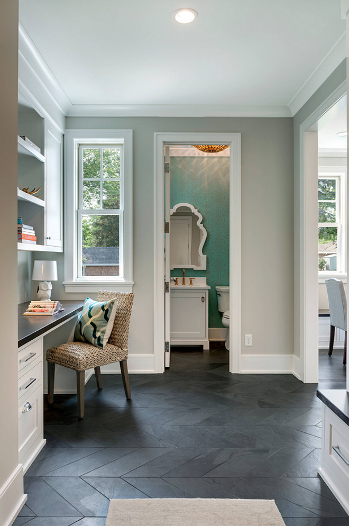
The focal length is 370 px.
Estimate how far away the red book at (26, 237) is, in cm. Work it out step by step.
Edge pixels: (17, 236), (36, 238)
True span ≈ 14.5 cm
Apparent span = sqrt((36 - 17)^2 + (238 - 236)^2) = 19 px
Depth = focal length * true span / apparent span = 370 * 14.5 / 19 = 282.4 cm
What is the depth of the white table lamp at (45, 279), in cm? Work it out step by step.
Edge pixels: (44, 260), (44, 301)
True span ≈ 35.9 cm
Apparent span = 301 - 260 = 41 px
Depth = focal length * true span / apparent span = 370 * 35.9 / 41 = 324.0 cm
